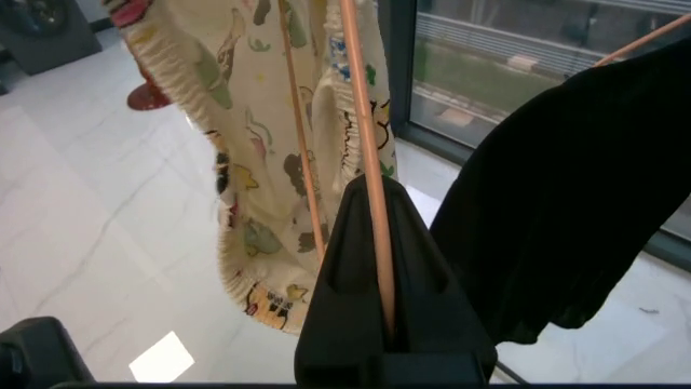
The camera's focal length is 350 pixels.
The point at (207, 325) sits 44in from the camera.
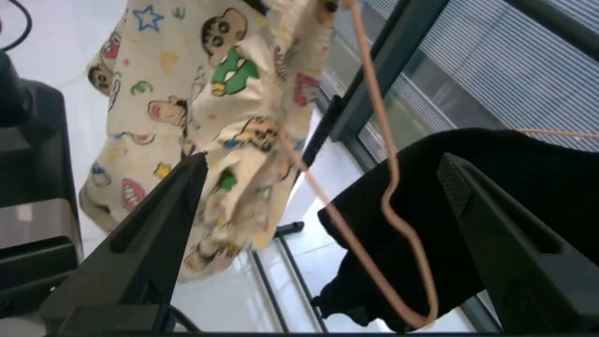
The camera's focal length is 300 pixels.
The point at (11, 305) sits 11in from the camera.
